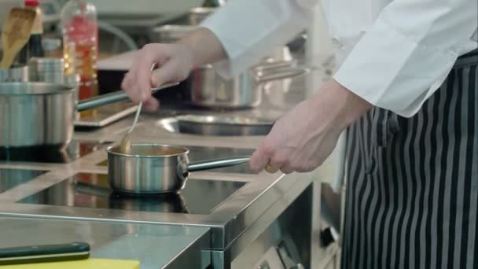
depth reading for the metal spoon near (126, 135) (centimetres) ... 249
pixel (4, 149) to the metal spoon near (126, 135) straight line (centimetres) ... 31
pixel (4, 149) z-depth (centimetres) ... 269
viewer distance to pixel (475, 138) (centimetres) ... 258
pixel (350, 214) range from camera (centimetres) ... 288
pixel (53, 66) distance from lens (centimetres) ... 297
